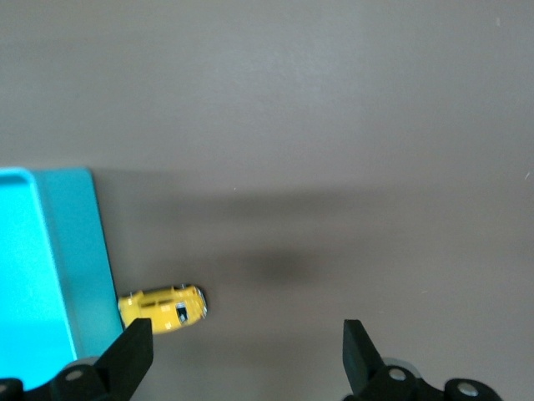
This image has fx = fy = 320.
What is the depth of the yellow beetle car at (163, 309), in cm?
39.9
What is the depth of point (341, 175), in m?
0.365
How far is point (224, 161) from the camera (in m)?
0.365
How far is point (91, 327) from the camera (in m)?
0.351
